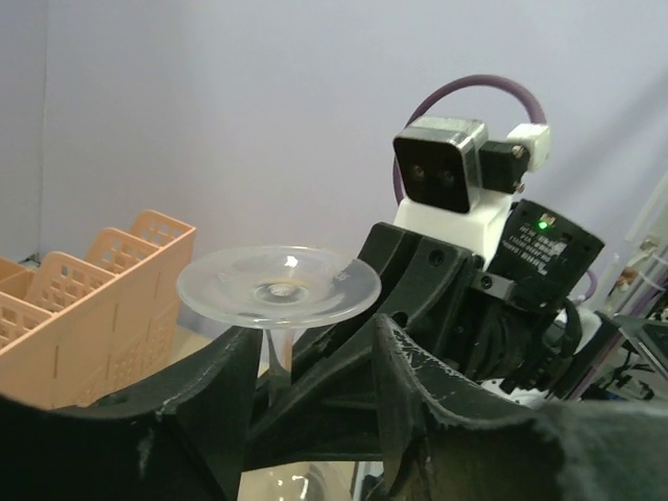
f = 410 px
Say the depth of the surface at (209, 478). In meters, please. about 0.085 m
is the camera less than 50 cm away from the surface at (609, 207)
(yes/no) no
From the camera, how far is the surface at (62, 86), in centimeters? about 69.2 cm
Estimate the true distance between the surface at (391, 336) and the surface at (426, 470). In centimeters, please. about 5.1 cm
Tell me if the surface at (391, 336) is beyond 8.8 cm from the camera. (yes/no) yes
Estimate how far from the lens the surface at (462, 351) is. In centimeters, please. about 19.0 cm
